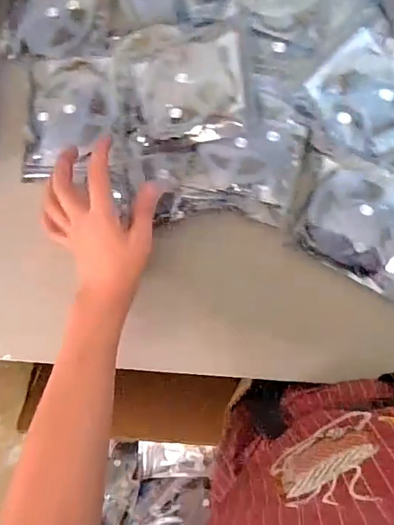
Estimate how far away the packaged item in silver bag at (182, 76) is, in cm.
50.1
